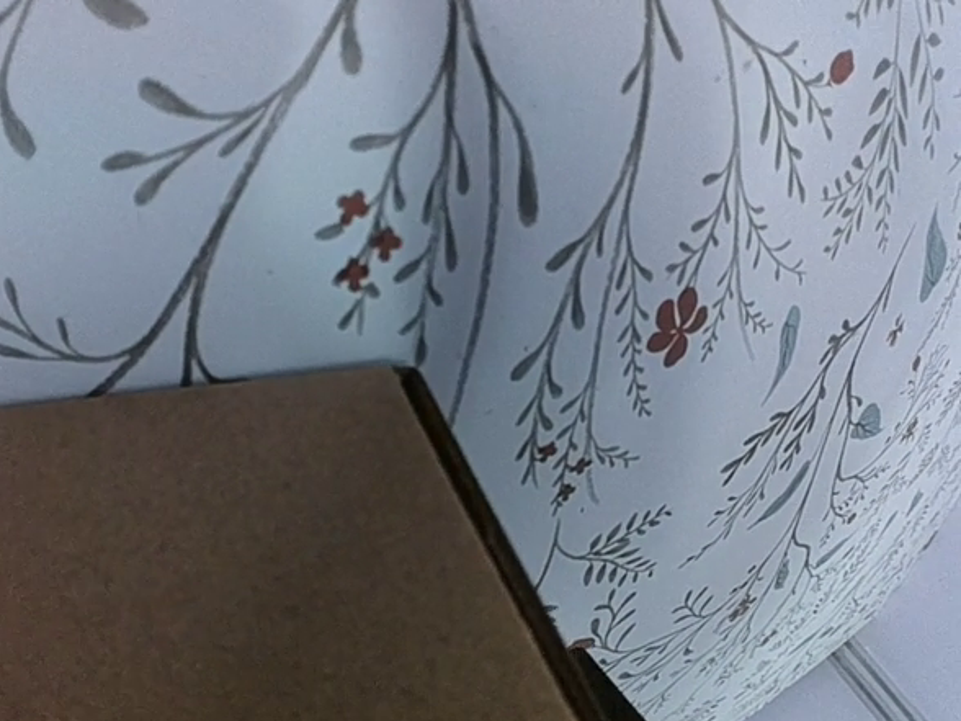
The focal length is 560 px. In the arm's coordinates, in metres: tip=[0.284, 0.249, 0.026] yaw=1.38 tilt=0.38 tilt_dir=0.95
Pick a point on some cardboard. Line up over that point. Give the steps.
Cardboard: at (254, 581)
Spot straight below the gripper: (415, 604)
Gap right in the picture ≈ -0.022 m
Gap up in the picture ≈ 0.056 m
Picture right, in the arm's axes = (cos(yaw), sin(yaw)) = (cos(1.38), sin(1.38)) = (0.190, 0.982)
Picture up, in the arm's axes = (-sin(yaw), cos(yaw)) = (-0.982, 0.190)
Move = gap right × picture right + gap up × picture up = -0.022 × (0.190, 0.982) + 0.056 × (-0.982, 0.190) = (-0.059, -0.011) m
Target = tip + move = (0.284, 0.249) + (-0.059, -0.011) = (0.225, 0.238) m
Length of the move = √((-0.059)² + (-0.011)²) = 0.060 m
Lined up to begin with (within 0.02 m)? 0.060 ≥ 0.02, so no
